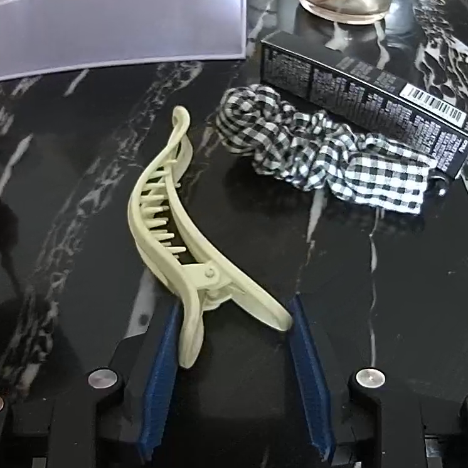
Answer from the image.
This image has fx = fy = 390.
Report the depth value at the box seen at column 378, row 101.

About 16.5cm

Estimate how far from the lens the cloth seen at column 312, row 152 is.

About 14.7cm

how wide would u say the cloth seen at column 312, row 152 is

About 3.1cm

